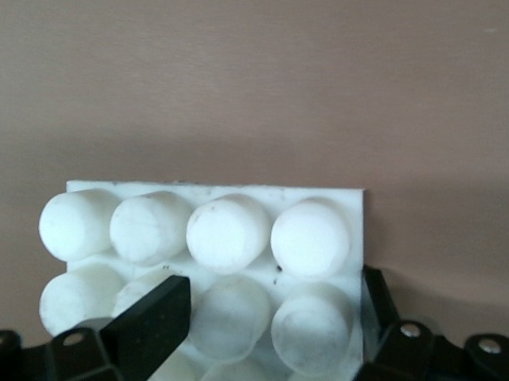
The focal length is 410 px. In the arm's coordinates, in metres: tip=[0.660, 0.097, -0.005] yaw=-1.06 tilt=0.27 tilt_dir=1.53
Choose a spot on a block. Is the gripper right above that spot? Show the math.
Block: pixel (269, 256)
Going straight down, the gripper lands at: (276, 285)
Offset right in the image ≈ 0.002 m
Offset up in the image ≈ 0.015 m
Image right, in the arm's axes = (cos(yaw), sin(yaw)) = (cos(-1.06), sin(-1.06)) = (0.489, -0.872)
Image up, in the arm's axes = (-sin(yaw), cos(yaw)) = (0.872, 0.489)
Move = offset right · image right + offset up · image up = 0.002 · (0.489, -0.872) + 0.015 · (0.872, 0.489) = (0.014, 0.006) m
New position = tip + move = (0.660, 0.097) + (0.014, 0.006) = (0.674, 0.103) m
Distance to move = √(0.014² + 0.006²) = 0.015 m
Lined up (within 0.02 m)? 0.015 < 0.02, so yes
